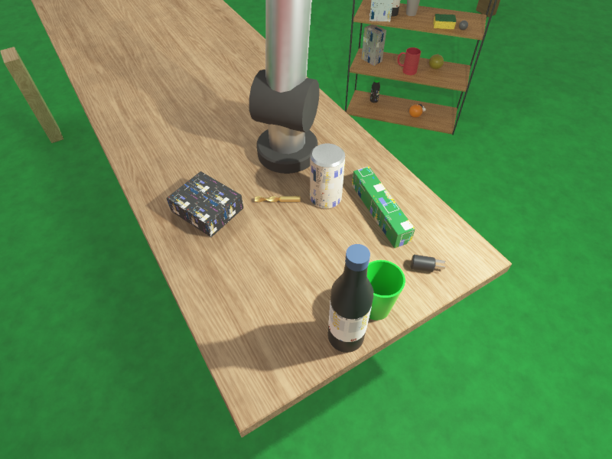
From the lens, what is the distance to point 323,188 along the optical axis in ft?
2.770

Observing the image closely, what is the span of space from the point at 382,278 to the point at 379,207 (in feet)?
0.545

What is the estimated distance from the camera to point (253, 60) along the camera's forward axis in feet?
4.091

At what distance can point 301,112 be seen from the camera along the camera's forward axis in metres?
0.834

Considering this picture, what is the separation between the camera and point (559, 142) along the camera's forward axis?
2277 mm

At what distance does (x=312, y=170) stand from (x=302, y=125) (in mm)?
98

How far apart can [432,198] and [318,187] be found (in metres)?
0.248

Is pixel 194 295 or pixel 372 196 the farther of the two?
pixel 372 196

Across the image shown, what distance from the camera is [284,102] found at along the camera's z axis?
32.96 inches

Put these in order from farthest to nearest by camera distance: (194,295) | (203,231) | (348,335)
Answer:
1. (203,231)
2. (194,295)
3. (348,335)

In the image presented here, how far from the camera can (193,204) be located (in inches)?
33.36

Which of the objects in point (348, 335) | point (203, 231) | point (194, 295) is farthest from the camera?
point (203, 231)

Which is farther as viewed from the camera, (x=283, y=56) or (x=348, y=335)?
(x=283, y=56)

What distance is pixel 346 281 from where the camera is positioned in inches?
22.42

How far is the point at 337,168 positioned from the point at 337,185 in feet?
0.152

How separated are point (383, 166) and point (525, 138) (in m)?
1.688

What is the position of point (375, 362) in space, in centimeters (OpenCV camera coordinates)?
(24.5, 47.2, 154.5)

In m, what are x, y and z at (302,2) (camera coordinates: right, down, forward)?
(-0.006, -0.386, 0.743)

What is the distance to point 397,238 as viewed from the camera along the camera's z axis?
805 millimetres

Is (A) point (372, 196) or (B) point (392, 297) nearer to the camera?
(B) point (392, 297)

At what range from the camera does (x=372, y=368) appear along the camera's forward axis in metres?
1.533

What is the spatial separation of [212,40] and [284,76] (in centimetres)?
62.5

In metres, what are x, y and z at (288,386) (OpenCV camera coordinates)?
(-0.027, 0.240, 0.668)
